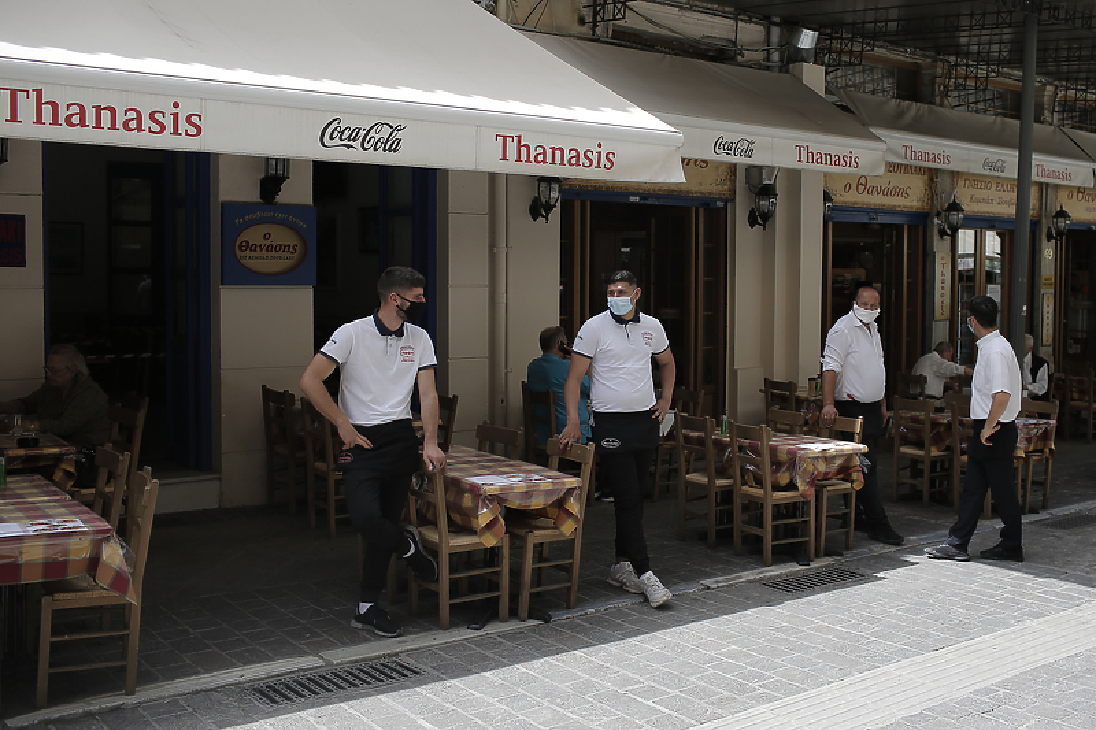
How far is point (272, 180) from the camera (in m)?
8.375
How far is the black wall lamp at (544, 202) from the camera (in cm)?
942.6
